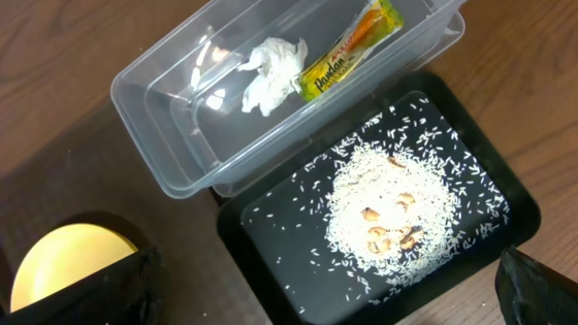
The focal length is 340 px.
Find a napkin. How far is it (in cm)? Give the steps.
Pixel: (270, 68)
Endpoints: (270, 113), (273, 38)
Size in pixels = √((273 - 270)² + (113 - 38)²) = 75 px
Actual size ≈ 8.0 cm
Distance = focal length × actual size / size in pixels = 340 × 8.0 / 75 = 36.3 cm
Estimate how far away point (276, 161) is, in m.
0.37
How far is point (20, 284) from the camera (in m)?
0.40
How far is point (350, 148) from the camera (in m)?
0.36
